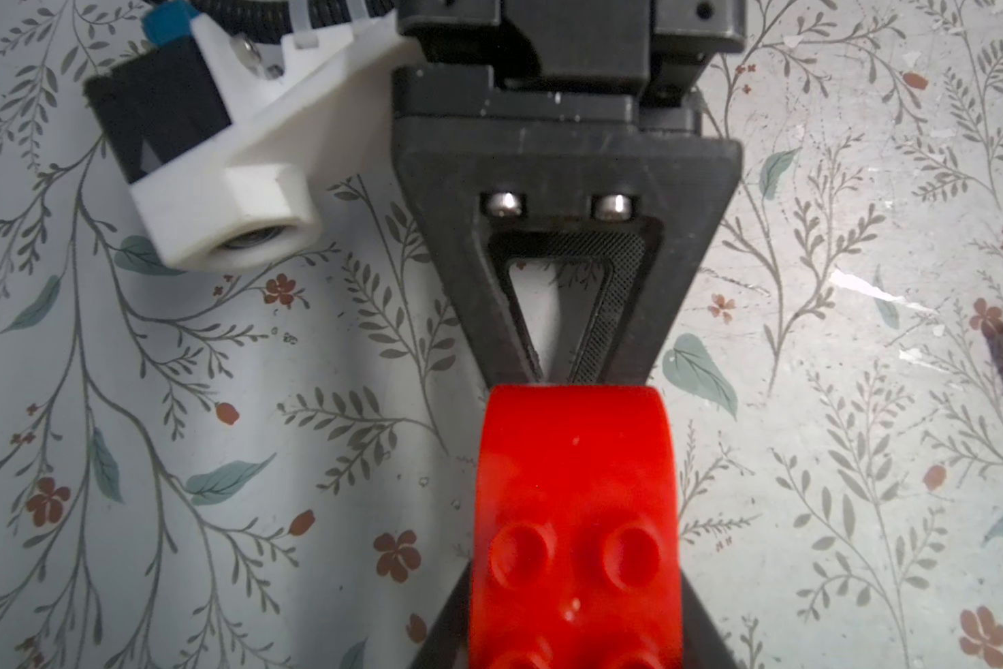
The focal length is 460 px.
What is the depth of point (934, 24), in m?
0.210
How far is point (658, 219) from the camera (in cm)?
9.9
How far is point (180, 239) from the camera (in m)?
0.109
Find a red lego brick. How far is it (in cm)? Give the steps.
Pixel: (576, 605)
Edge pixels: (474, 557), (678, 557)
Size in the image = 678 − 474 = 204 px
Actual size ≈ 3.1 cm
Depth = focal length × actual size ÷ size in the image = 460 × 3.1 ÷ 204 = 7.0 cm
